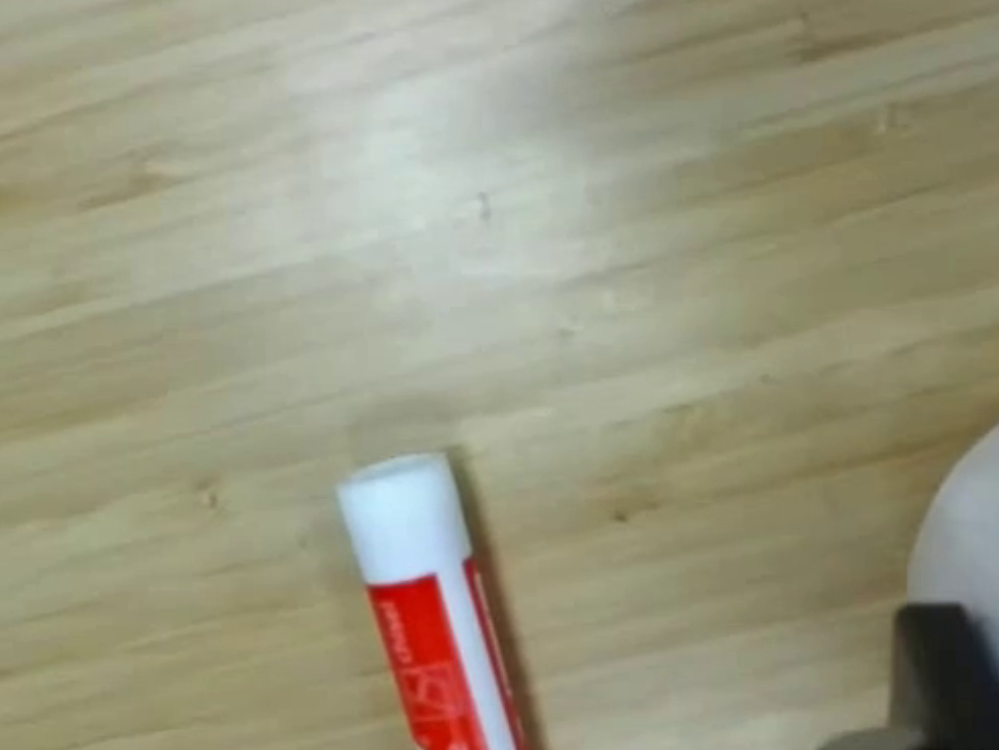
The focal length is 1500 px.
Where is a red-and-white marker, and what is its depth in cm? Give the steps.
Pixel: (397, 495)
Edge pixels: (399, 691), (501, 660)
Apparent span = sqrt((501 - 399)^2 + (691 - 660)^2) = 107 px
True span: about 1.7 cm
Distance from the camera = focal length * true span / apparent span = 1500 * 1.7 / 107 = 23.8 cm
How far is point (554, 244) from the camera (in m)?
0.24
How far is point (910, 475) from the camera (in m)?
0.25
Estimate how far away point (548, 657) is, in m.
0.26
